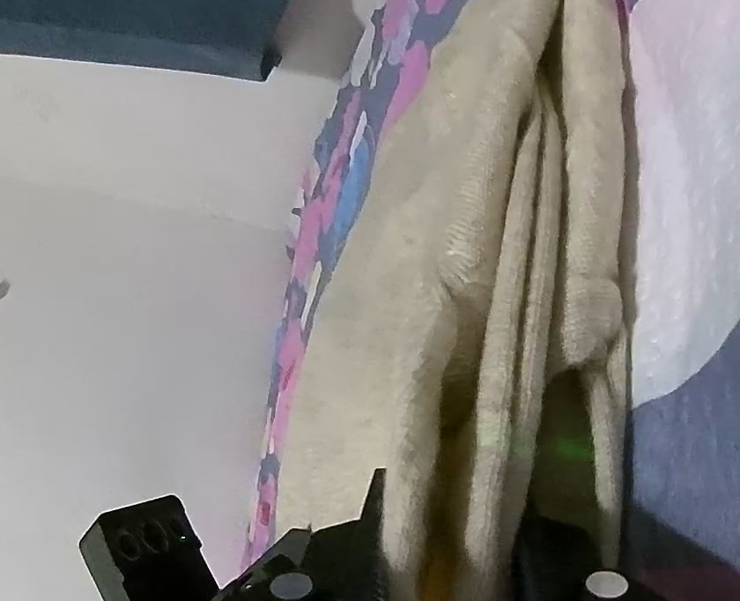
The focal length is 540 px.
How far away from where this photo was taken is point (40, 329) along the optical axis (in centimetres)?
118.5

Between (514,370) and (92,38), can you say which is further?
(92,38)

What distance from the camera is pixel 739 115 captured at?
0.265ft

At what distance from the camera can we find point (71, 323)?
1.216 m

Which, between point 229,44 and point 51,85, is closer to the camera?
point 229,44

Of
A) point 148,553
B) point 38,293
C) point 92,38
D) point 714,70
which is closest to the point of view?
point 714,70

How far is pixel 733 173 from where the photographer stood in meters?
0.081

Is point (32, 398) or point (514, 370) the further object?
point (32, 398)

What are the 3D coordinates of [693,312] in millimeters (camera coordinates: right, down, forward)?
(58, 1, 86)

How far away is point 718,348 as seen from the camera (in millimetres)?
78

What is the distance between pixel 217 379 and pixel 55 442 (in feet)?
1.439

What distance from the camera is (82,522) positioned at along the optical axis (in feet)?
3.482

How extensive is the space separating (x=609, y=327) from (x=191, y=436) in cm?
124.7

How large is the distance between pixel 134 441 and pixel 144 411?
2.98 inches

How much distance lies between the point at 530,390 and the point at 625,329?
2.7cm

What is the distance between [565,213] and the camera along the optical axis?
0.110 meters

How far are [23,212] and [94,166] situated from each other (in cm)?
25.7

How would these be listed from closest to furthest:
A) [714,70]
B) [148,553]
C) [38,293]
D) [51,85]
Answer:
[714,70] < [148,553] < [51,85] < [38,293]

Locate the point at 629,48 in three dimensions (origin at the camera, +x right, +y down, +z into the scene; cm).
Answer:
(6.6, -7.0, 12.4)

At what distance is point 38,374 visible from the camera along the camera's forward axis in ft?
3.763

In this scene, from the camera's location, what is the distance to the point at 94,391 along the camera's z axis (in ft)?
3.870

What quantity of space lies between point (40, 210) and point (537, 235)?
1.517m

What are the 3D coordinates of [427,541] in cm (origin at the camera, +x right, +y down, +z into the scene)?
(1.0, 4.5, 9.5)
